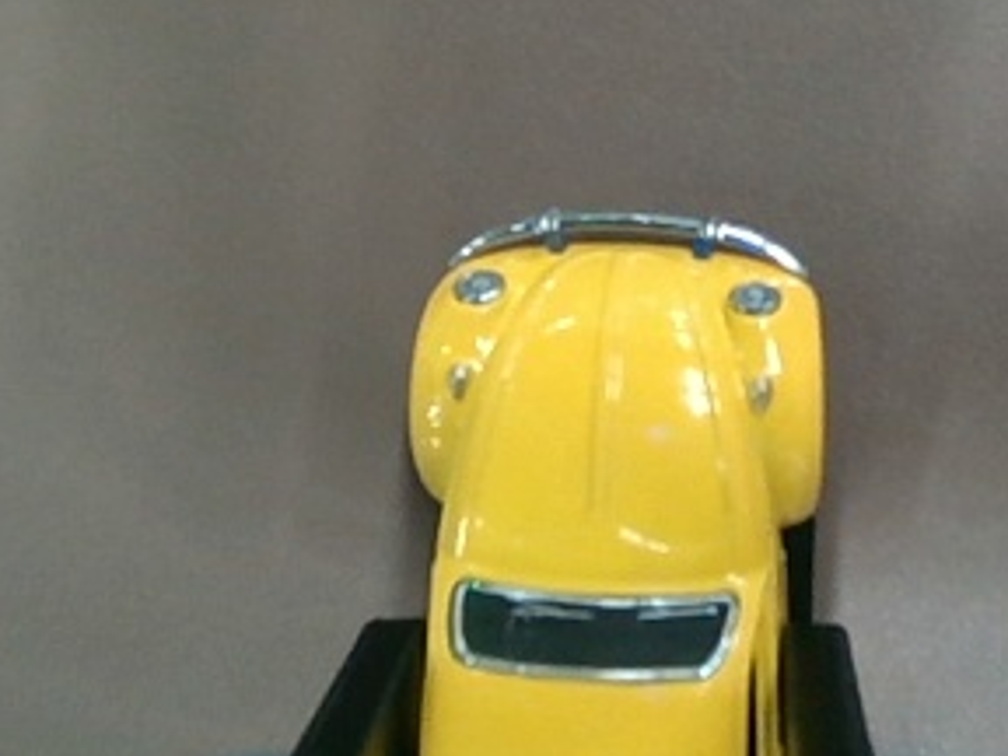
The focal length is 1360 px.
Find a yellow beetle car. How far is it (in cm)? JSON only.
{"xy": [617, 369], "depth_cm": 14.2}
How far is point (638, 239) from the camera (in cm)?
16.9
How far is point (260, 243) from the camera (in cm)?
17.4
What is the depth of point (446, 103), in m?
0.171
